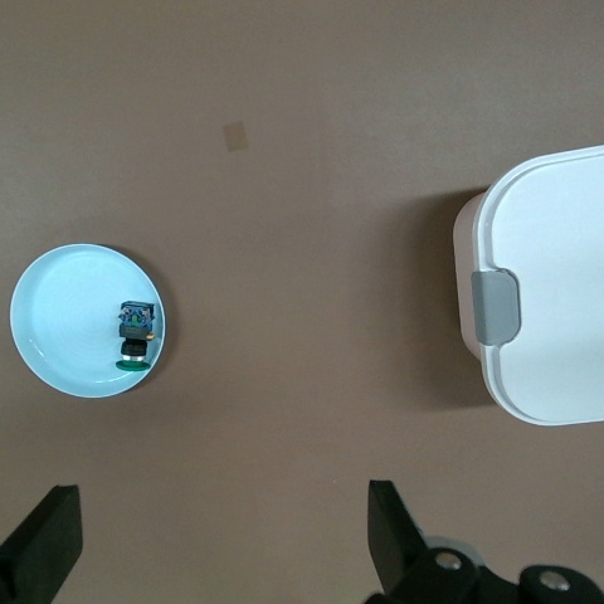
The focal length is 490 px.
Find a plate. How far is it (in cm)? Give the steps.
Position in the image: (68, 298)
Opposite edges: (87, 244), (87, 397)
Apparent size = 397 - 244 = 153 px
Actual size ≈ 18.4 cm
Depth = focal length · actual size / apparent size = 490 · 18.4 / 153 = 58.9 cm
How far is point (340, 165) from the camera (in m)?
0.55
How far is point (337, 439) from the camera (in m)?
0.60
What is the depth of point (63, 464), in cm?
62.4
